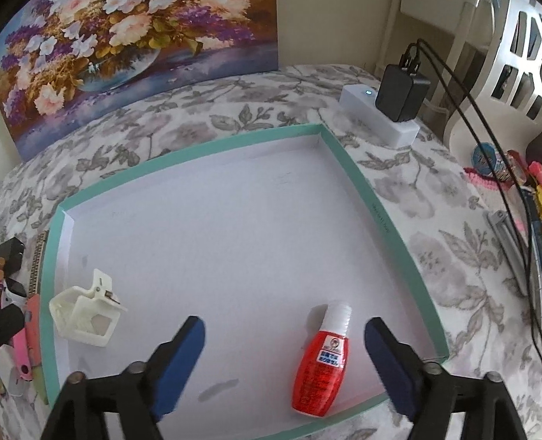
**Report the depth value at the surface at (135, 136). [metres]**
0.279 m.

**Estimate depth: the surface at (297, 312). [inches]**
6.0 in.

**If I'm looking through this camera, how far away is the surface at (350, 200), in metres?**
0.204 m.

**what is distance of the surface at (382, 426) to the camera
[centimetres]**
10.3 cm.

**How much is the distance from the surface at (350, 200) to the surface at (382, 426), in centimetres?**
18.5 cm.

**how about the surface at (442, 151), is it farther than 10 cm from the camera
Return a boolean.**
True

